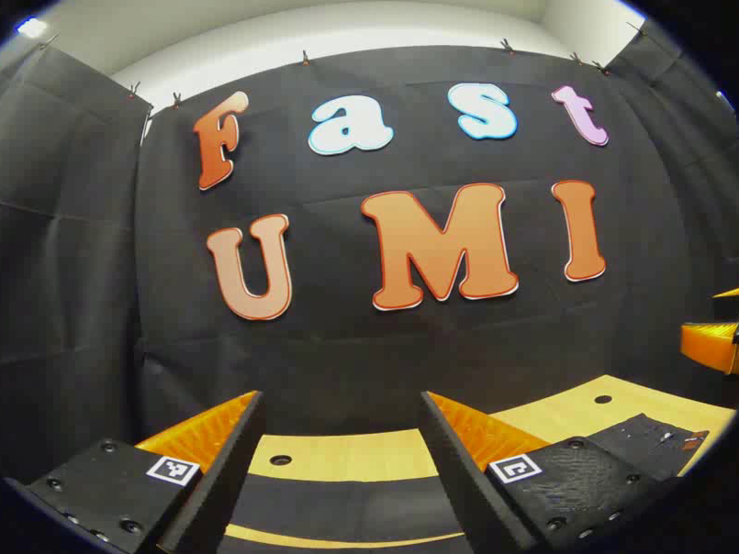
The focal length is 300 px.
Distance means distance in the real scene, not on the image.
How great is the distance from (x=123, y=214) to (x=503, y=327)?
124.4 centimetres

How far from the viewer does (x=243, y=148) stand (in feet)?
2.570

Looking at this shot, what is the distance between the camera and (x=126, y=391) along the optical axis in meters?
0.599

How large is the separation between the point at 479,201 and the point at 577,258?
1.001 ft

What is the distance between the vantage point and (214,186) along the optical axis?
79.1 centimetres

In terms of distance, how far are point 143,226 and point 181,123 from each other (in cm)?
46.6

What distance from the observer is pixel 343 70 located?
730 mm

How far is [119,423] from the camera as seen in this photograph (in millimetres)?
523

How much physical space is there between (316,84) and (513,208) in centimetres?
73.1

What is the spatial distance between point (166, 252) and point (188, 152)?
41.0cm

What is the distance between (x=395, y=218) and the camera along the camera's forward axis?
28.69 inches

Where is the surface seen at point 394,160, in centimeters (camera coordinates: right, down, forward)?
(7.2, -34.8, 72.3)

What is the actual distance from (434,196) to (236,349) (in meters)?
0.747

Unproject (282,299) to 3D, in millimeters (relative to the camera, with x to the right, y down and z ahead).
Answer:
(-233, 69, 761)

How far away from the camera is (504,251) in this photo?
0.677 metres

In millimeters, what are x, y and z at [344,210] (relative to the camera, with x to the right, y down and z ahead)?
(-62, -196, 743)

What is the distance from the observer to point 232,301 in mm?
774

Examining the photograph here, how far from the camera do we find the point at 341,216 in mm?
745
